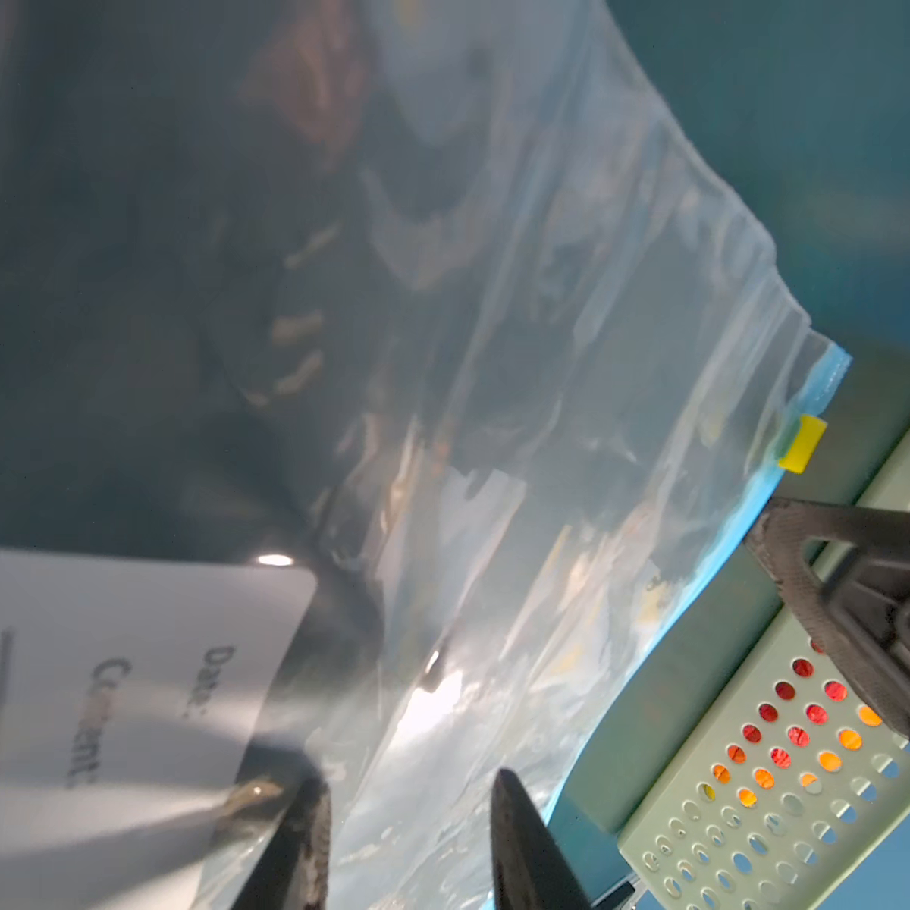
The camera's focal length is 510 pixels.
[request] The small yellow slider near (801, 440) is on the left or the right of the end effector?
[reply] Right
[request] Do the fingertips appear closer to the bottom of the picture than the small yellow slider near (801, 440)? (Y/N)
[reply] Y
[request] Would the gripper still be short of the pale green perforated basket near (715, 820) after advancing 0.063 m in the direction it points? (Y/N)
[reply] Y
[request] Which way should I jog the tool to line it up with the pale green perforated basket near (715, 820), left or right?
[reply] Right
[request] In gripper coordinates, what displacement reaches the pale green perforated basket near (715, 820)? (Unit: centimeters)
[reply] 17.1 cm right, 19.1 cm down, 11.3 cm forward
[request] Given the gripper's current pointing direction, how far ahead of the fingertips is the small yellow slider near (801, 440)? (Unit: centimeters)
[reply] 5.2 cm
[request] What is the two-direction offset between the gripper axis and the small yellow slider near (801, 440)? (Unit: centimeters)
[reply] 9.5 cm right, 4.3 cm up
